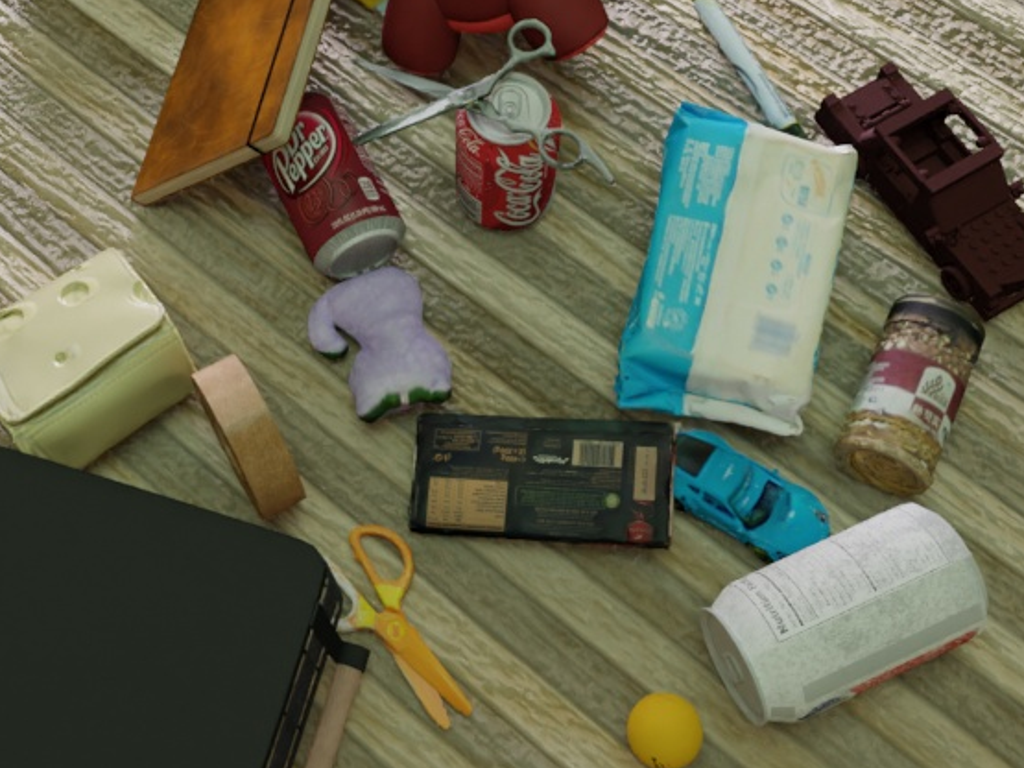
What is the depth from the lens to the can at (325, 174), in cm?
107.5
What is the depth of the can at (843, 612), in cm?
91.3
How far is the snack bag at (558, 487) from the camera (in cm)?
98.2
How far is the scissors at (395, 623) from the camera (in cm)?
95.6
